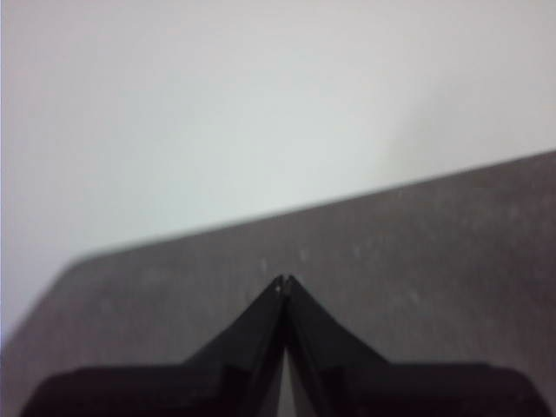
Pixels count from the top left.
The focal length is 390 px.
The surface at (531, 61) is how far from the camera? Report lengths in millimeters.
754 millimeters.
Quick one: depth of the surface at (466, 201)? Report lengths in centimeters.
70 centimeters.
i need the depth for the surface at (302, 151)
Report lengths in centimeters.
77 centimeters.
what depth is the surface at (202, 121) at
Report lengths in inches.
29 inches.
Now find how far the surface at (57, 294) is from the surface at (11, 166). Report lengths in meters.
0.25 meters.
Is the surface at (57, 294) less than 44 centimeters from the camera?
No.
